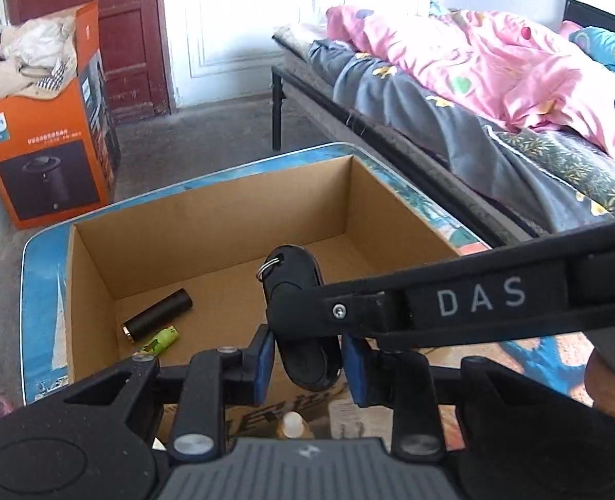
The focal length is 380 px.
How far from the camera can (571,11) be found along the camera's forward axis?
1.692 m

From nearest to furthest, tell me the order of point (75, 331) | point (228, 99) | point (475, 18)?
point (75, 331), point (475, 18), point (228, 99)

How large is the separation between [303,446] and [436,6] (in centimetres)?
282.5

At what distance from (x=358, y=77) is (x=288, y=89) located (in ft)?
1.984

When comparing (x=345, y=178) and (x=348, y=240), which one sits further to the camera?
(x=348, y=240)

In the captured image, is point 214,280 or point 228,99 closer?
point 214,280

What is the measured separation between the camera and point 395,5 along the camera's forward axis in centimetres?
203.5

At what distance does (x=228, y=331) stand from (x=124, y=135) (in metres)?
1.775

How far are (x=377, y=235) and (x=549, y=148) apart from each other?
0.361 meters

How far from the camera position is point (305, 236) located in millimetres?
471

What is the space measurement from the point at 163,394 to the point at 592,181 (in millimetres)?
603

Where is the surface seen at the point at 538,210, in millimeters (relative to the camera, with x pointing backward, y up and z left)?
(-481, 56, -333)

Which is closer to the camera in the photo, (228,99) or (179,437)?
(179,437)

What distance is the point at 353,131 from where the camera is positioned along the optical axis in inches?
39.25

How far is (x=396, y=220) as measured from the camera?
37.9 centimetres

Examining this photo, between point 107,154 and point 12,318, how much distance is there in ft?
2.388

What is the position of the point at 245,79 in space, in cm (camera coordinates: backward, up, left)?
(-202.3, 96.8, 35.4)

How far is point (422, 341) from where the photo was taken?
3.14 inches

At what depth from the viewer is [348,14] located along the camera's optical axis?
0.966 m

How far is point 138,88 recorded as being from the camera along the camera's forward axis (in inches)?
70.66

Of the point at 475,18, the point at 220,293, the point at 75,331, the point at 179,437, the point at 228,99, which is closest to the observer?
the point at 179,437

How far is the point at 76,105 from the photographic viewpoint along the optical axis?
1008 millimetres

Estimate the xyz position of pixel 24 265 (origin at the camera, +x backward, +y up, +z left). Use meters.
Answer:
(-0.433, -0.023, 0.398)
